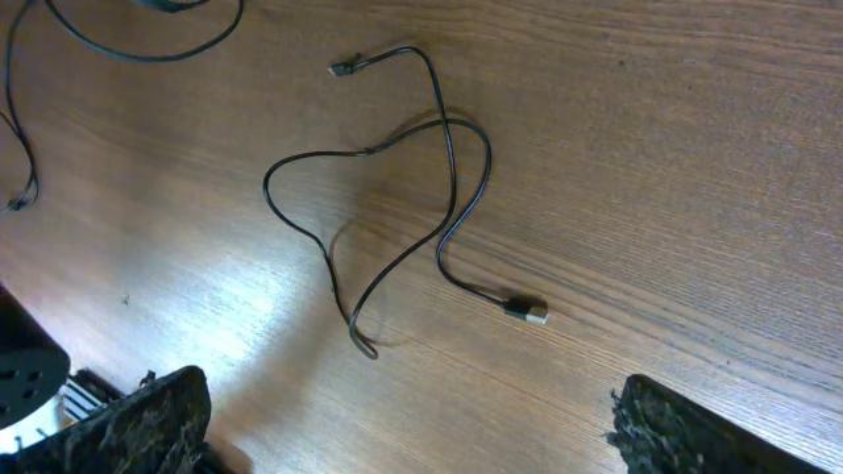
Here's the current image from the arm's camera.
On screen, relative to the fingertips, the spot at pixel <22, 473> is lower.
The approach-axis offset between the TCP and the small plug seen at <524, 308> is 7.2 inches.
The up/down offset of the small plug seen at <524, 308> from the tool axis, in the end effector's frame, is 3.9 inches down.
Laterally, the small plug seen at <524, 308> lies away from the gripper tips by 2.9 inches to the right.
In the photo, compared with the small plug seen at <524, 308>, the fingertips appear lower.
